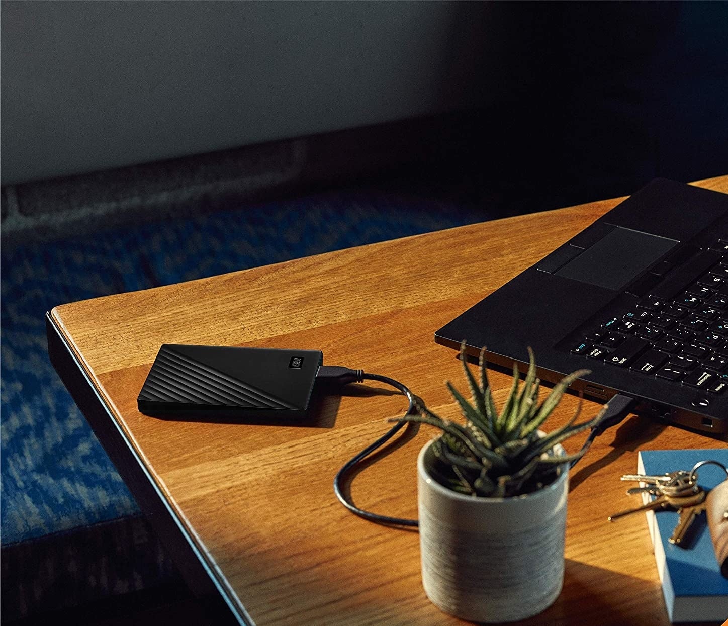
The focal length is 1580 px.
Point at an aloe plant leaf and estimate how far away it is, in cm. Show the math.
Location: (456, 434)
Opposite edges: (394, 418), (506, 463)
Size in the image = √((506 - 394)² + (463 - 418)²) = 121 px
Actual size ≈ 5.6 cm
Depth = focal length · actual size / size in the image = 1580 · 5.6 / 121 = 73.1 cm
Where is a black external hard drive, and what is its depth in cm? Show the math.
Location: (230, 383)
Opposite edges: (143, 385), (314, 380)
Size in the image = √((314 - 143)² + (385 - 380)²) = 171 px
Actual size ≈ 10.2 cm
Depth = focal length · actual size / size in the image = 1580 · 10.2 / 171 = 94.2 cm
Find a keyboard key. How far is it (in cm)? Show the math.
Location: (627, 351)
Opposite edges: (605, 362), (645, 341)
Size in the image = √((645 - 605)² + (362 - 341)²) = 45 px
Actual size ≈ 2.7 cm
Depth = focal length · actual size / size in the image = 1580 · 2.7 / 45 = 94.8 cm
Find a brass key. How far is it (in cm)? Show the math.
Location: (662, 504)
Opposite edges: (607, 518), (705, 495)
Size in the image = √((705 - 607)² + (518 - 495)²) = 101 px
Actual size ≈ 5.1 cm
Depth = focal length · actual size / size in the image = 1580 · 5.1 / 101 = 79.8 cm
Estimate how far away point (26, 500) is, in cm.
131.8
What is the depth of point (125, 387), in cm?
95.9
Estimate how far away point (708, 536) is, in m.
0.786
